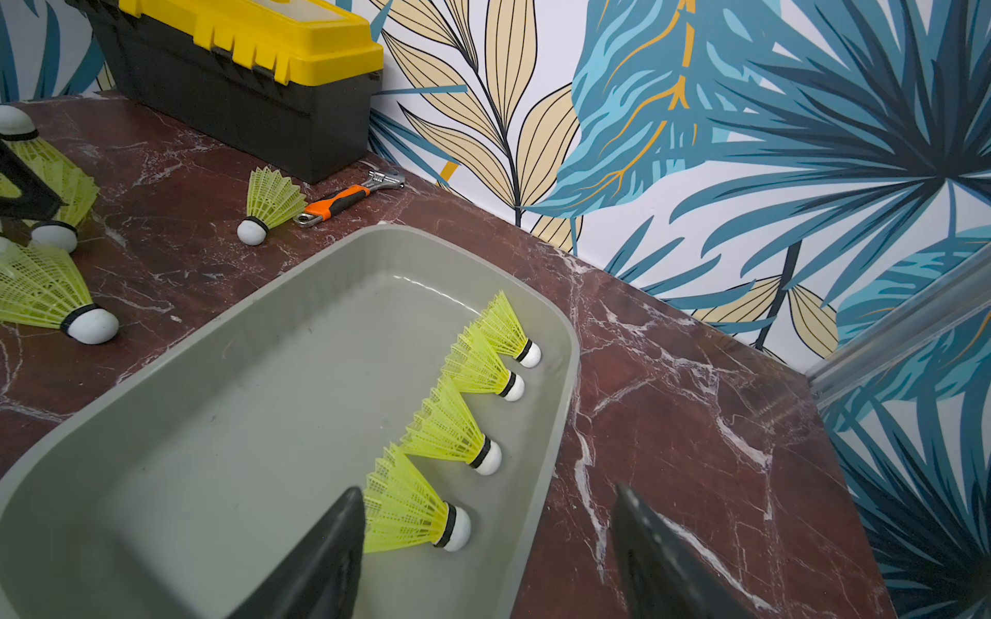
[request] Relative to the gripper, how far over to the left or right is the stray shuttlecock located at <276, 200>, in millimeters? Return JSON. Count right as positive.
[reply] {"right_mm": -245}
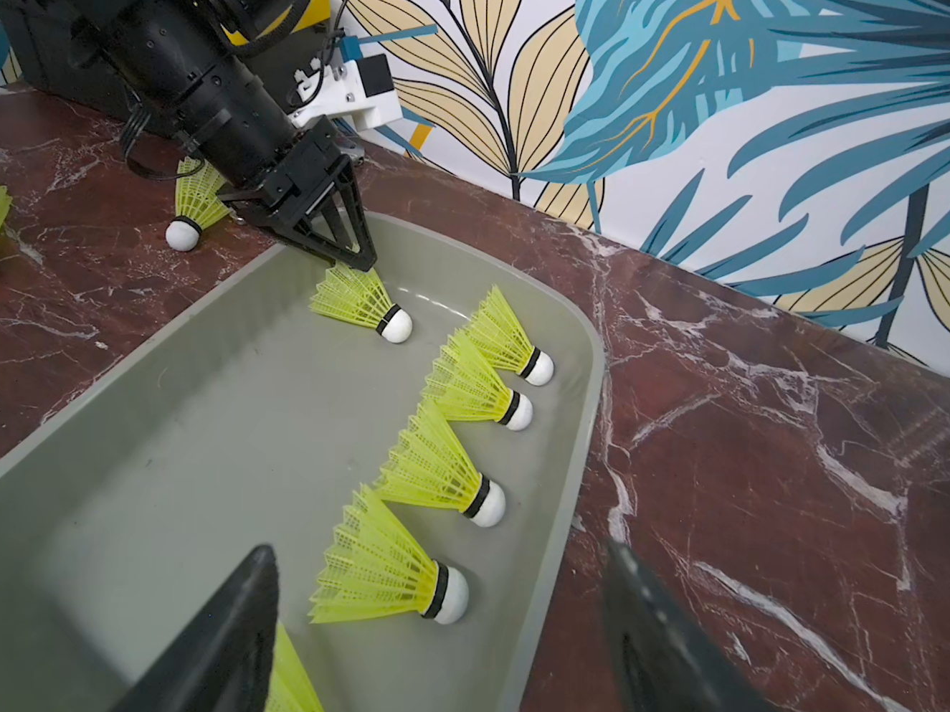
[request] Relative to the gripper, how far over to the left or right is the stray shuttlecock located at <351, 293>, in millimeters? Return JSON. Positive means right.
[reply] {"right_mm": -71}
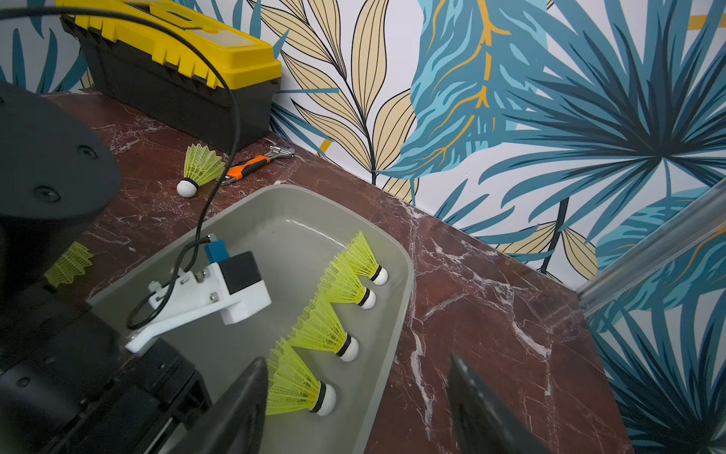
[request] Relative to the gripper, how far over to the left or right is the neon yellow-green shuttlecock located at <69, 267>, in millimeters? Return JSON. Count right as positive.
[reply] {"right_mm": -319}
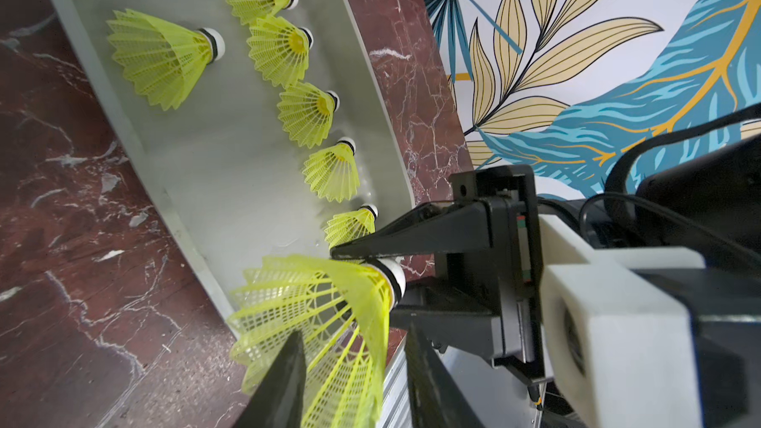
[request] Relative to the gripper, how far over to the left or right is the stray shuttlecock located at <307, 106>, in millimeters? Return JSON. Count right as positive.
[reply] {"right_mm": -57}
